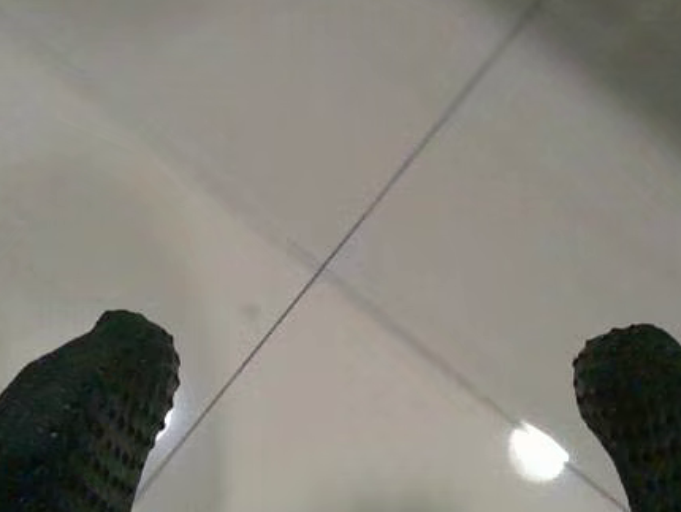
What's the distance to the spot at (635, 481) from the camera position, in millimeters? From where the picture was taken, the spot at (635, 481) is about 86 mm away.
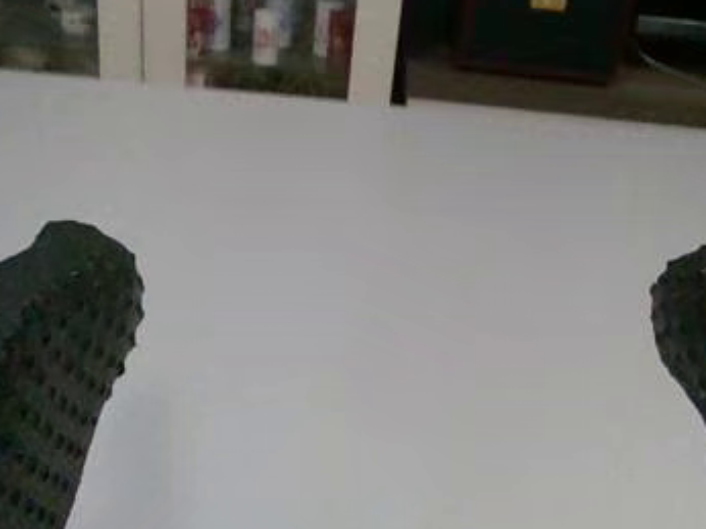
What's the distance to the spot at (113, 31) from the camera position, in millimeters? From where the picture was taken, the spot at (113, 31) is about 1040 mm away.
